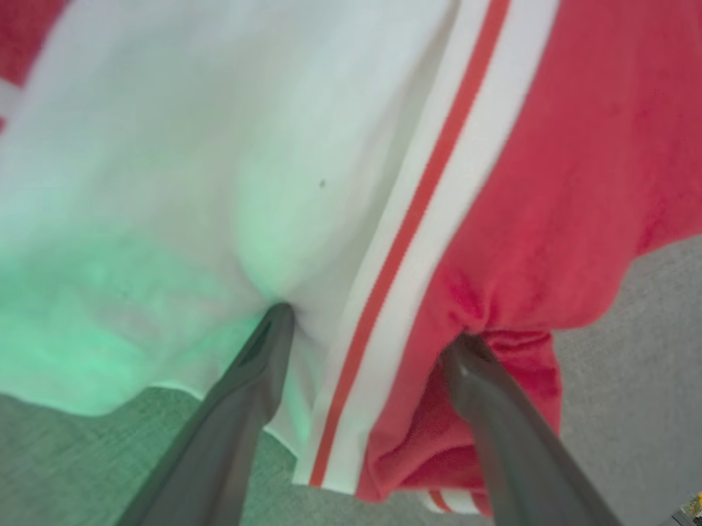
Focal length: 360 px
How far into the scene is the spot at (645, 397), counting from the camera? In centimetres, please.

10.5 centimetres

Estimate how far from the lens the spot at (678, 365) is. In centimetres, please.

10.4 centimetres

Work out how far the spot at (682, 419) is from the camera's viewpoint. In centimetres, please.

11.2 centimetres

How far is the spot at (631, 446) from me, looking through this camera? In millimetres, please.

111 millimetres

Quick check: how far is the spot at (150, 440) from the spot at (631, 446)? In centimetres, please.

14.3 centimetres

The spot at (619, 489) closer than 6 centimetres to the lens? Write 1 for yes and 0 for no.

0

